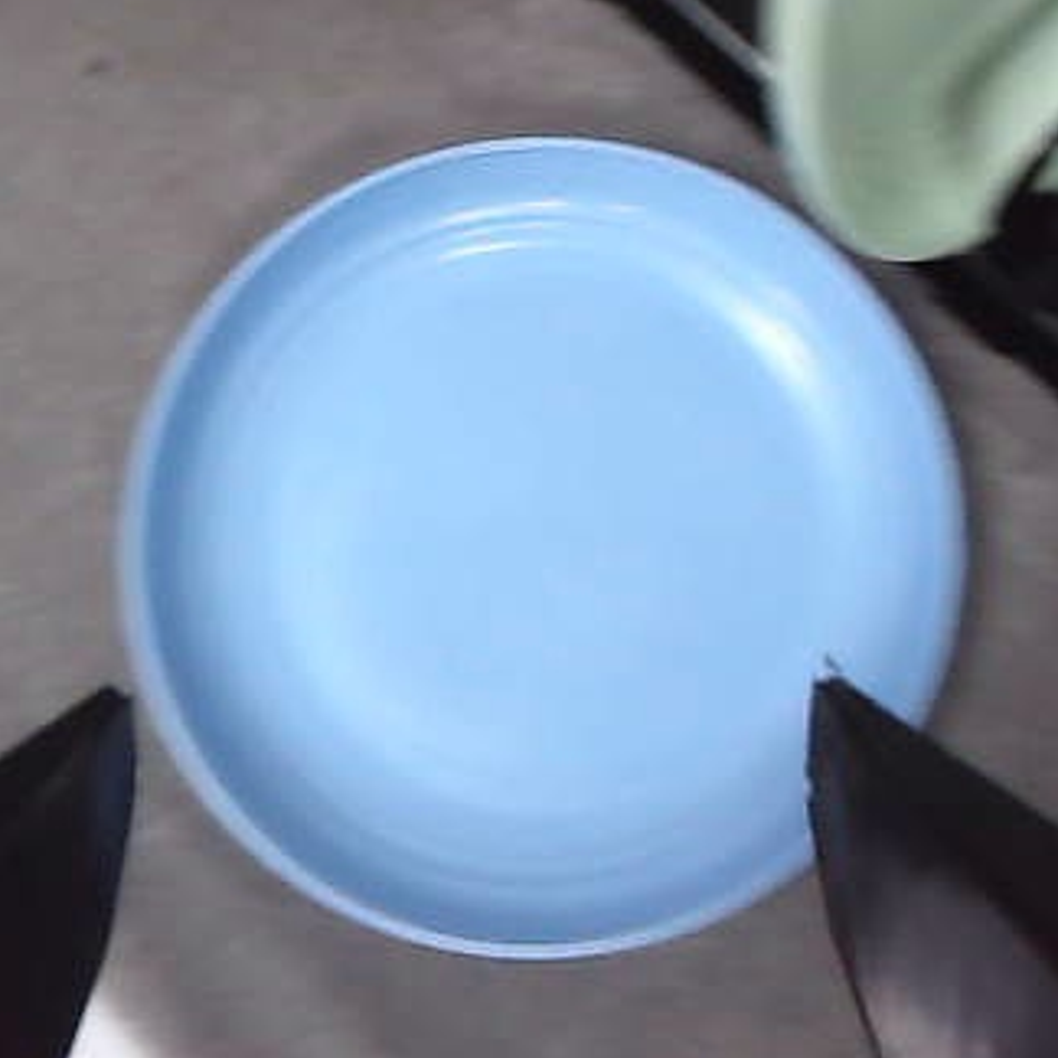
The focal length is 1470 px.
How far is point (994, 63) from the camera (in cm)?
37.1
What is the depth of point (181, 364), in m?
0.372
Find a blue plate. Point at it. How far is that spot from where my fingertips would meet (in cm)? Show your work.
Where the fingertips would meet: pixel (475, 734), depth ≈ 12.3 cm
Blue plate: pixel (537, 465), depth ≈ 38.1 cm
Ahead = object depth - fingertip depth = 38.1 - 12.3 = 25.8 cm
Right of the fingertips ≈ 1.8 cm
Down from the fingertips ≈ -0.8 cm
Distance = sqrt(ahead^2 + right^2 + down^2) = sqrt(25.8^2 + 1.8^2 + (-0.8)^2) = 25.9 cm
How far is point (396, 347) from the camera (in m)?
0.390
